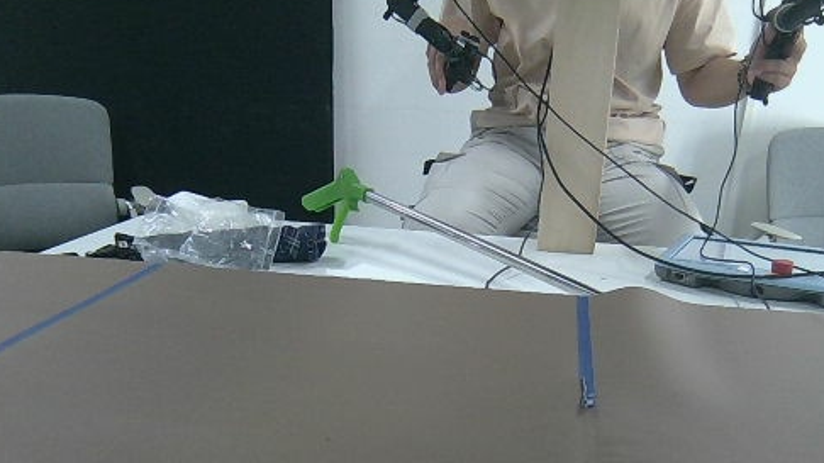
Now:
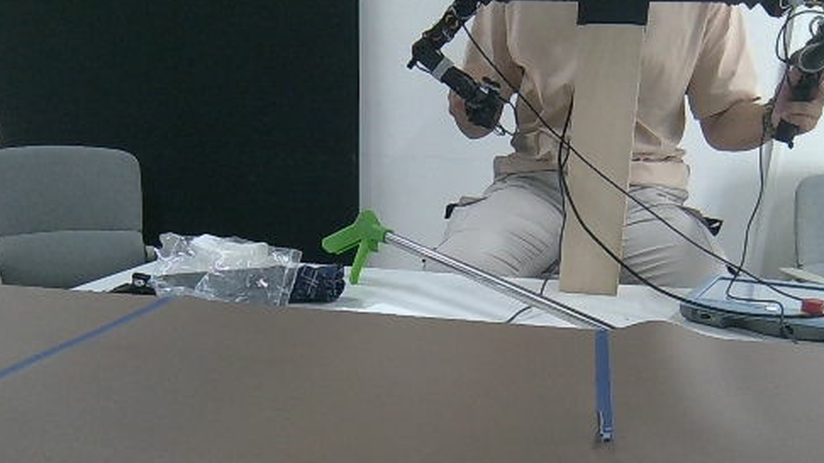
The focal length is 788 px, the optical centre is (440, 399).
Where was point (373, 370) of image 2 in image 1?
[366, 338]
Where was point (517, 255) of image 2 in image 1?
[495, 212]
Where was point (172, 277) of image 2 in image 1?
[155, 238]
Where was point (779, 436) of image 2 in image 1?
[748, 401]
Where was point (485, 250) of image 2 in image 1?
[464, 207]
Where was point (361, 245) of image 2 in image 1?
[342, 203]
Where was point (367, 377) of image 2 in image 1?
[360, 345]
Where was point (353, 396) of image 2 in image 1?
[349, 364]
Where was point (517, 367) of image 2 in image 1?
[504, 334]
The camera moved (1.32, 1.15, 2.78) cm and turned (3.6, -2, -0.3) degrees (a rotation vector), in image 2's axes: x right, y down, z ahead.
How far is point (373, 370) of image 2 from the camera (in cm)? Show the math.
In image 1: (366, 338)
Lens distortion: small
With the camera's turn undone = (366, 338) rotated by (-3.6, 2, 0.3) degrees = (394, 387)
Disparity in x = 394 - 373 = 21 px
Pixels from centre = 394 - 440 = -46 px
Depth = (focal length * move right - pixels from centre * move ahead) / disparity = (788 * 1.32 - (-46) * 2.78) / 21 = (1040.16 - (-127.88)) / 21 = 1168.04 / 21 = 55.6 cm
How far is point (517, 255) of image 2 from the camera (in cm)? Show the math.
In image 1: (495, 212)
Lens distortion: small
With the camera's turn undone = (495, 212) rotated by (-3.6, 2, 0.3) degrees = (523, 263)
Disparity in y = 263 - 255 = 8 px, too small to triangulate
Depth: about 149.0 cm
